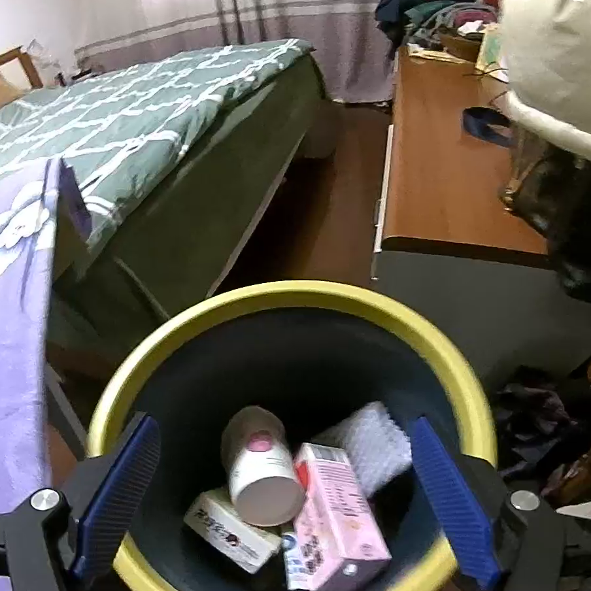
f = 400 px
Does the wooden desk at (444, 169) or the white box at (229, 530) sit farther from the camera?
the wooden desk
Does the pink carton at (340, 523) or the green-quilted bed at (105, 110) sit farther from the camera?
the green-quilted bed
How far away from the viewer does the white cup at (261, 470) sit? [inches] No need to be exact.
11in
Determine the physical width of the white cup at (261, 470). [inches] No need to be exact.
2in
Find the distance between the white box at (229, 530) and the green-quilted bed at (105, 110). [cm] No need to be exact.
152cm
